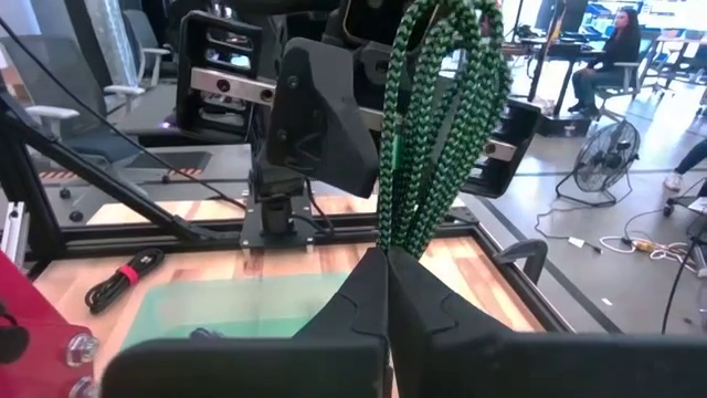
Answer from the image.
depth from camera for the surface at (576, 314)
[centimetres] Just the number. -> 165.8
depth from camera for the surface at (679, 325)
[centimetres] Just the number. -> 162.8
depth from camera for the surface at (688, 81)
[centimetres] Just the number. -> 417.1
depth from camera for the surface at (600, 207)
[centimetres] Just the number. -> 260.3
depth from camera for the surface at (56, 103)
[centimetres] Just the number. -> 208.0
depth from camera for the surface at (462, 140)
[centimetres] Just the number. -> 10.8
